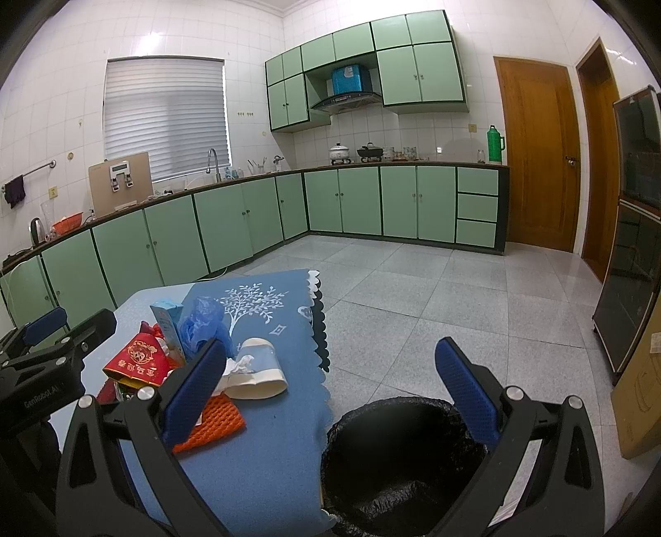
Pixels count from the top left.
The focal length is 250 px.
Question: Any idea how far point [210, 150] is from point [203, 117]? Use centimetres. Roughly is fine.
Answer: Around 43 cm.

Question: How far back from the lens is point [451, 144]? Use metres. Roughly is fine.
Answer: Looks like 2.16 m.

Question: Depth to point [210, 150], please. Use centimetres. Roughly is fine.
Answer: 214 cm from the camera.

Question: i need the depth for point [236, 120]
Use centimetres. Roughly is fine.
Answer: Roughly 240 cm.

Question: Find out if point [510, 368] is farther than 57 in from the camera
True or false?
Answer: false

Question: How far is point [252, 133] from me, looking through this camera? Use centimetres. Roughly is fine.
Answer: That's 263 cm.

